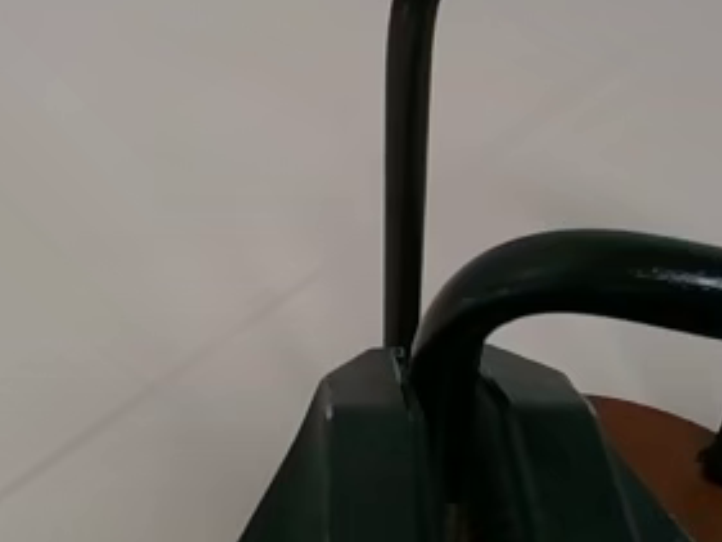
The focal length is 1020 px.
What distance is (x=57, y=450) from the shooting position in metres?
0.232

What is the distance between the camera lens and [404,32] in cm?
10.6

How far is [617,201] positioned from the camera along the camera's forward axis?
0.281 m

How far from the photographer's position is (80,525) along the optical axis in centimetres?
21.7

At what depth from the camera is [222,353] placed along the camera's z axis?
251mm

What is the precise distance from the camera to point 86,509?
219 millimetres

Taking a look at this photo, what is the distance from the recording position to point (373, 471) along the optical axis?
7.1 centimetres

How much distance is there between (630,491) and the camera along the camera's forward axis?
2.80 inches

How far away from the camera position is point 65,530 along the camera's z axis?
0.708 ft
